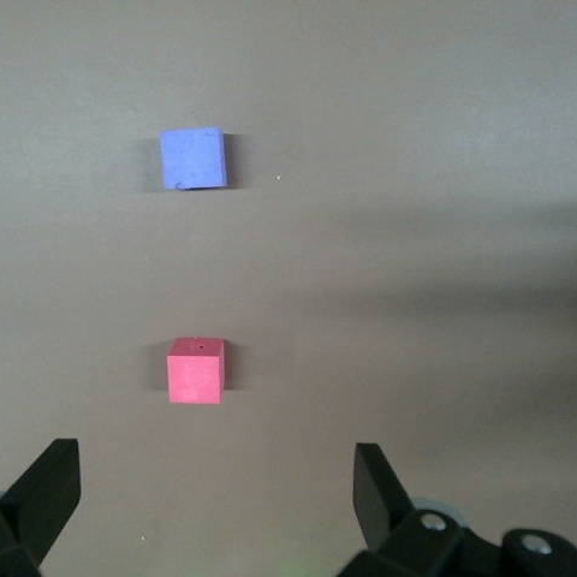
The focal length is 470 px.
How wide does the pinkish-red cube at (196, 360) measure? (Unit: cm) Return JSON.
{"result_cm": 6.5}

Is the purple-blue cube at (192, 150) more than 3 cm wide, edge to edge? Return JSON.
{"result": true}

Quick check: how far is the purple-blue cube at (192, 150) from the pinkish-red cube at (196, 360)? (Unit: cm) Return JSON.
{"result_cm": 22.9}

